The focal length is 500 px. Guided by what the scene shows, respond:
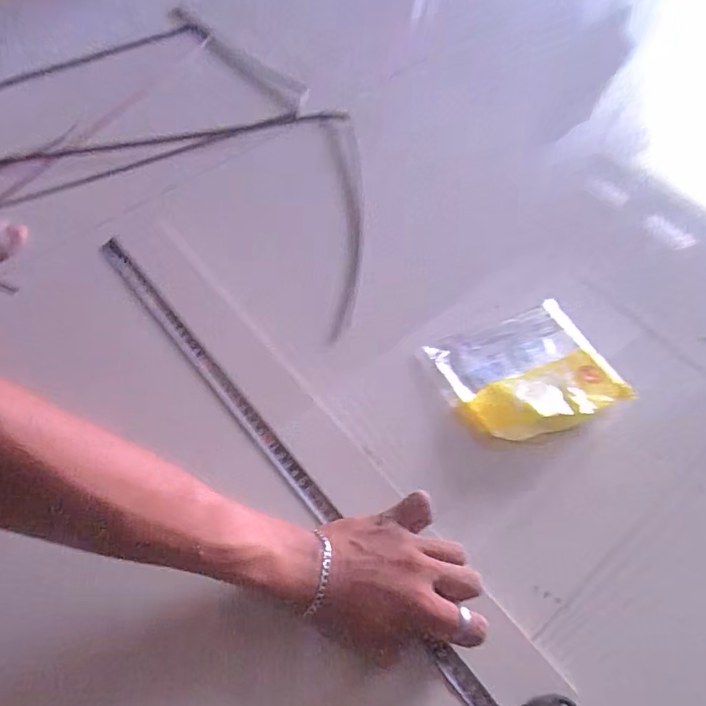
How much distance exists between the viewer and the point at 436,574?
1.190 ft

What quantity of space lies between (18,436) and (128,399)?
0.236 metres

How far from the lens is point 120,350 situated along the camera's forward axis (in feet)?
1.579

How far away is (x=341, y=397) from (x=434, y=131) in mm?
1444

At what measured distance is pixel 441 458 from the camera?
54.5cm

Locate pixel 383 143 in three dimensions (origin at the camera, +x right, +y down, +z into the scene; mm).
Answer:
(86, -686, 1717)

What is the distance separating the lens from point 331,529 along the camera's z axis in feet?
1.288

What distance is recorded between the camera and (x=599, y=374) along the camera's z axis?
0.490 m

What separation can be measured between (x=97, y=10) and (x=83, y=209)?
1.363 ft

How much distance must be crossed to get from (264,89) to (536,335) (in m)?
0.495

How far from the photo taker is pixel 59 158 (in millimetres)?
582

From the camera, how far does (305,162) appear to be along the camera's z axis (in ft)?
2.118

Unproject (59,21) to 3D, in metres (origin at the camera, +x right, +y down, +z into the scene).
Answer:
(-0.450, -0.503, 0.726)

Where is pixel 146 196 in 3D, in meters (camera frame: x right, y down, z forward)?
(-0.258, -0.191, 0.593)

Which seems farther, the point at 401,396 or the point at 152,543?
the point at 401,396

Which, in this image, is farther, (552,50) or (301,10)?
(552,50)

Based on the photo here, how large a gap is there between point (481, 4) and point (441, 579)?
1.402 metres

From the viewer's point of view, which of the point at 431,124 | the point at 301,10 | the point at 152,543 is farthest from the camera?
the point at 431,124

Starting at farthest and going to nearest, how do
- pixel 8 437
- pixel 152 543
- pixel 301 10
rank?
pixel 301 10 > pixel 152 543 > pixel 8 437

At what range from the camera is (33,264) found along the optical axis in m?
0.506

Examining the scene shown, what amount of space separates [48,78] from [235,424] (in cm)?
58.9

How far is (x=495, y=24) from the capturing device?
138.3 centimetres

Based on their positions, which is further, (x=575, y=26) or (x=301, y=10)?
(x=575, y=26)
